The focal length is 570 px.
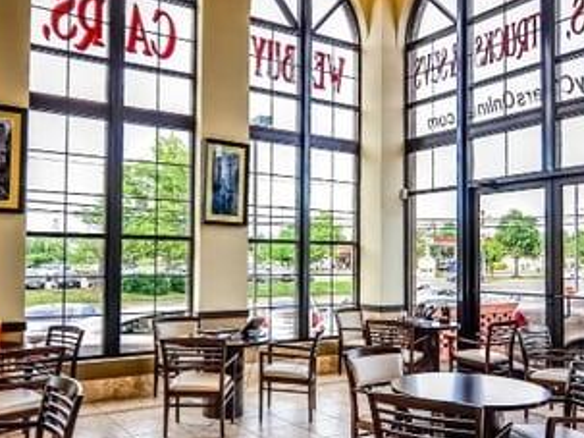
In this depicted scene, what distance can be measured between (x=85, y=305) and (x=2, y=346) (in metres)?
0.94

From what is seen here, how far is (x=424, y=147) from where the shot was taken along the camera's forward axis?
300 inches

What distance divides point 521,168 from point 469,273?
54.0 inches

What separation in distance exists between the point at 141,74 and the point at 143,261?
2.07 metres

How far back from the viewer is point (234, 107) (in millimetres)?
6692

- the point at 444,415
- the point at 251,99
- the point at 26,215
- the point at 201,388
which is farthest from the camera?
the point at 251,99

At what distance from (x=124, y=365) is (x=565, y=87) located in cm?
550

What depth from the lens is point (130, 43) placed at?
6322mm

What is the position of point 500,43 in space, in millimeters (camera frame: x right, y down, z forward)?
(2452, -2060, 6709)

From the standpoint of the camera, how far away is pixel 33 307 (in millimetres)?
5653

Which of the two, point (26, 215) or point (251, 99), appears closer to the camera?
point (26, 215)

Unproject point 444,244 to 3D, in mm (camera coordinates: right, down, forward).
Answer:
(1973, 327, 7311)

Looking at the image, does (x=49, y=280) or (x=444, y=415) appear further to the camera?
(x=49, y=280)

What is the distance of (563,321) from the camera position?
228 inches

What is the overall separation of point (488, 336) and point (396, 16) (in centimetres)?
479

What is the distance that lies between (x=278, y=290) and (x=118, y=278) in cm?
202

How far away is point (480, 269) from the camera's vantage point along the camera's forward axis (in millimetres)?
6793

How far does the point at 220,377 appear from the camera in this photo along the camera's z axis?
4.45m

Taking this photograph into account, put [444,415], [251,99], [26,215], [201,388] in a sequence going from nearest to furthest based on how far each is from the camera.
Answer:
[444,415] → [201,388] → [26,215] → [251,99]

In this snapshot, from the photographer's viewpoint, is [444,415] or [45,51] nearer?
[444,415]

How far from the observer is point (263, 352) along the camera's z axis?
19.3 feet

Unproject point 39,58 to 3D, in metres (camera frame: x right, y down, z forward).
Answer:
(-2.55, -1.61, 5.84)

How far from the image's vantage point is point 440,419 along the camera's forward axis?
2549 mm
